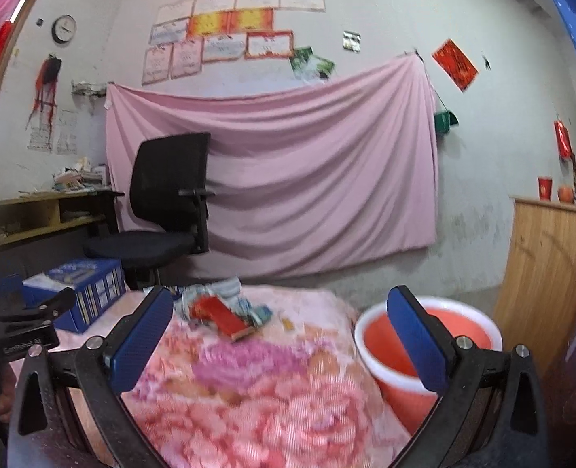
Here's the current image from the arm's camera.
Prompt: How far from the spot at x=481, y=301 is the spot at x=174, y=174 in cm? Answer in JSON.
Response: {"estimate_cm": 198.6}

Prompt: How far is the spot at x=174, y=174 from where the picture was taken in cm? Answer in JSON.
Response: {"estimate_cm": 106.8}

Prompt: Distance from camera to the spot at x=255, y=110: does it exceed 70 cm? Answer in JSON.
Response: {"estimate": true}

